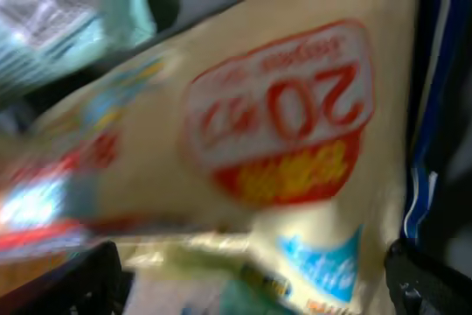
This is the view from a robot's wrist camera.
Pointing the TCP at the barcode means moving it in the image up.
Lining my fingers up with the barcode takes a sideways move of 64 mm to the left.
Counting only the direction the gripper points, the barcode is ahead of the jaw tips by 26 mm.
